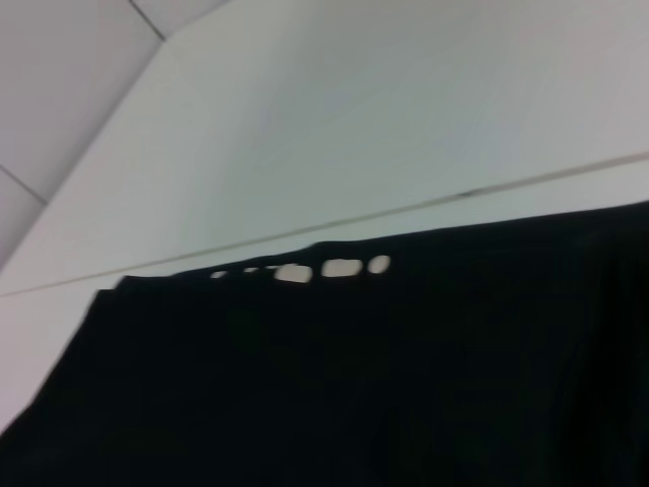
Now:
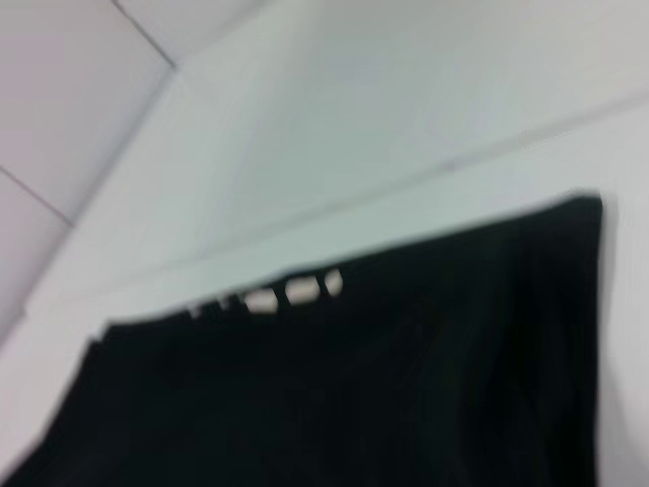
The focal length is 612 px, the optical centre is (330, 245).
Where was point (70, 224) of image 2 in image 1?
[43, 202]
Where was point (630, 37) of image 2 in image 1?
out of view
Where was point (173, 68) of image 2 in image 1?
[162, 41]
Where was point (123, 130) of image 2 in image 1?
[105, 105]
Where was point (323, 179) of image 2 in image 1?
[323, 191]
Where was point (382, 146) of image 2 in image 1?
[390, 162]
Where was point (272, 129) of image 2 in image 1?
[267, 125]
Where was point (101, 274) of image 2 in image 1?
[75, 266]
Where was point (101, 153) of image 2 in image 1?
[81, 129]
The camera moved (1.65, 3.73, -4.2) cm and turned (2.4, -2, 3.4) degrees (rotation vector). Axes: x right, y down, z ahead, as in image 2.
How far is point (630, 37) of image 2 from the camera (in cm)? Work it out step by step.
Match in image 1: out of view, so can't triangulate
Estimated depth ≈ 41.2 cm
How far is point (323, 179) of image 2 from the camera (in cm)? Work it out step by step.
Match in image 1: (323, 191)
Lens distortion: small
Without the rotation = (323, 191) rotated by (-2.4, 2, -3.4) degrees = (342, 217)
Parallax in y = 217 - 179 = 38 px
Pixels from centre = 217 - 245 = -28 px
Depth = (focal length × move down - pixels from centre × move ahead) / parallax = (612 × 3.73 - (-28) × (-4.2)) / 38 = (2282.76 - 117.6) / 38 = 2165.16 / 38 = 57.0 cm
